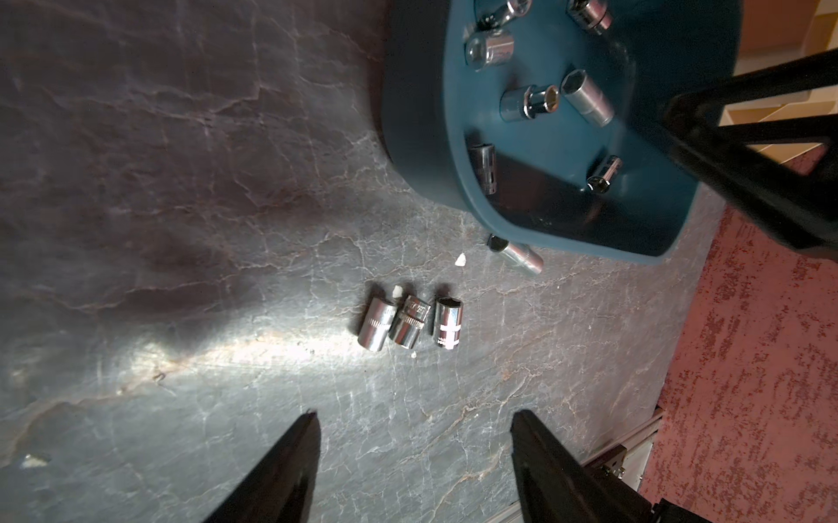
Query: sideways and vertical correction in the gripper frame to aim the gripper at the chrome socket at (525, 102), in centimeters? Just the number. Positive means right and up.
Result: (+6.1, +8.7)
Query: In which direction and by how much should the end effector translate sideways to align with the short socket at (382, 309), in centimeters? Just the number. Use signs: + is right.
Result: -1.7
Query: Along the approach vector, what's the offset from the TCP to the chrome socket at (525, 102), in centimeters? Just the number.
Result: 11.8
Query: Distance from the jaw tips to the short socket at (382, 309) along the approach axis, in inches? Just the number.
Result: 2.4
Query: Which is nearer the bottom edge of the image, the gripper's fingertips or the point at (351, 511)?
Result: the point at (351, 511)
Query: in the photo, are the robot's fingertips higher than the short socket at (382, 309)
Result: no
